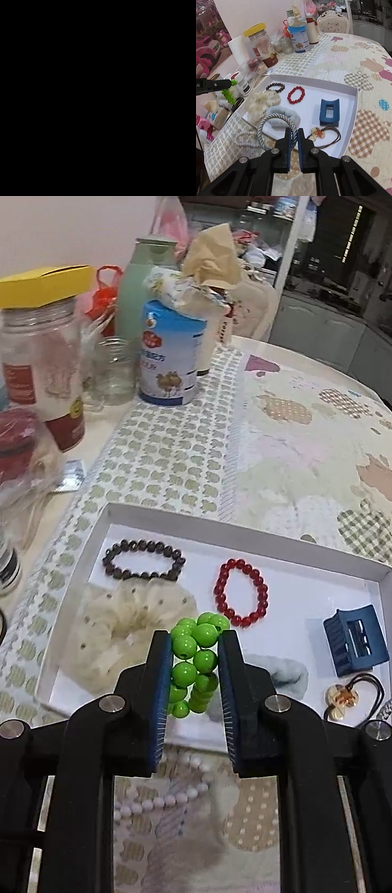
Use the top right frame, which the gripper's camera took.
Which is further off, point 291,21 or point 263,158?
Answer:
point 291,21
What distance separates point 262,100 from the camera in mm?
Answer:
320
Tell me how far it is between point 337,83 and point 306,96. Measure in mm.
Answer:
103
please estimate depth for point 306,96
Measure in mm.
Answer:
319
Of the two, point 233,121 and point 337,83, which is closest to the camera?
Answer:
point 337,83
